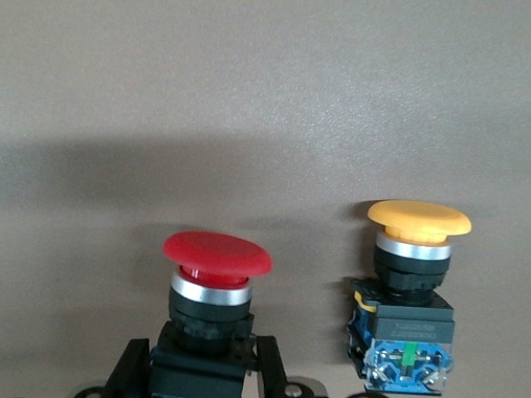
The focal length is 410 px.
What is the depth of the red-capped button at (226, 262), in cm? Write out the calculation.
Physical span ≈ 3.8 cm
Edges: (163, 250), (268, 271)
Span in pixels = √((268 - 163)² + (271 - 250)²) = 107 px
Distance from the camera = focal length · physical span / span in pixels = 410 · 3.8 / 107 = 14.6 cm
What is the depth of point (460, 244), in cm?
18.5
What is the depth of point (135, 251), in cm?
18.7
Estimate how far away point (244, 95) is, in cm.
17.5
